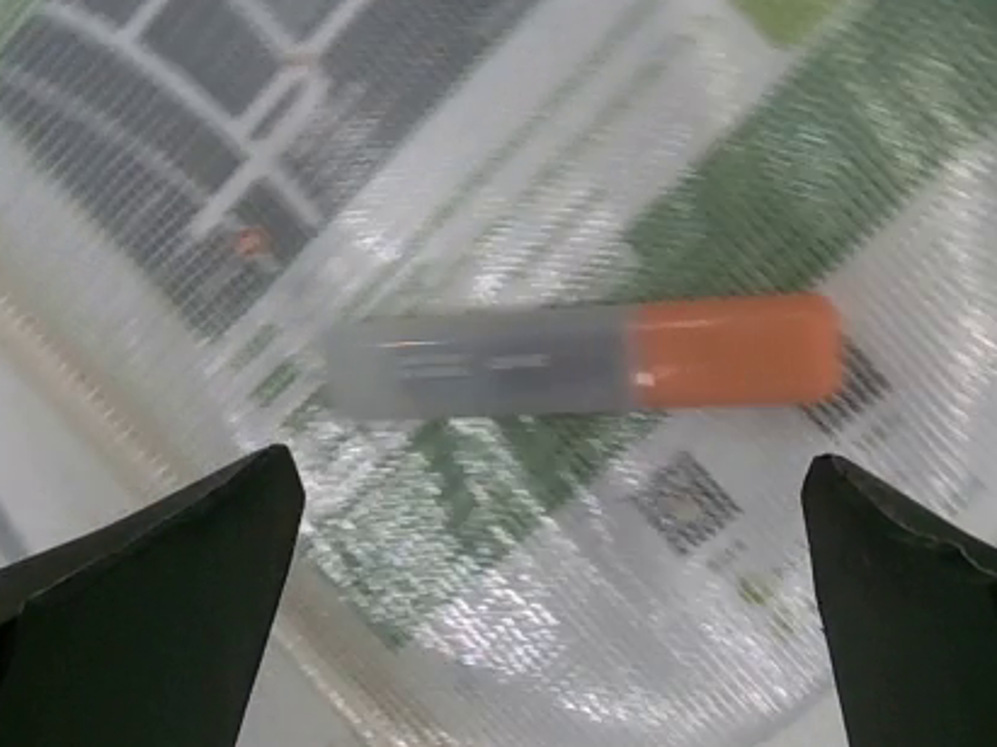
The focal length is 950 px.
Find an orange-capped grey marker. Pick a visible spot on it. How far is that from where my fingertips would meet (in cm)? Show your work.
Where the fingertips would meet: pixel (549, 474), depth: about 14.9 cm
Orange-capped grey marker: pixel (590, 362), depth: about 22.0 cm
Forward = object depth - fingertip depth = 22.0 - 14.9 = 7.1 cm
Right of the fingertips: about 0.6 cm
Down from the fingertips: about -1.8 cm
Distance = sqrt(forward^2 + right^2 + down^2) = sqrt(7.1^2 + 0.6^2 + (-1.8)^2) = 7.3 cm
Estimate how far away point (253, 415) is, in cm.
24.6
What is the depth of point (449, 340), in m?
0.232
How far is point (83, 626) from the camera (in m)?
0.087
